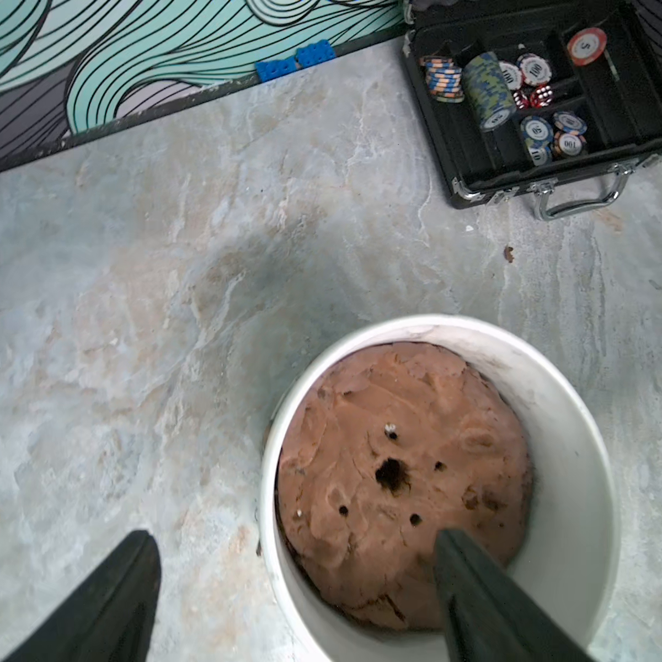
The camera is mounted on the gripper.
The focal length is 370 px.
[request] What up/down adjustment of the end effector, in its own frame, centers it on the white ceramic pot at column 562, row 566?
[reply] 13.8 cm down
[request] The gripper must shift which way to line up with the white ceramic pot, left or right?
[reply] right
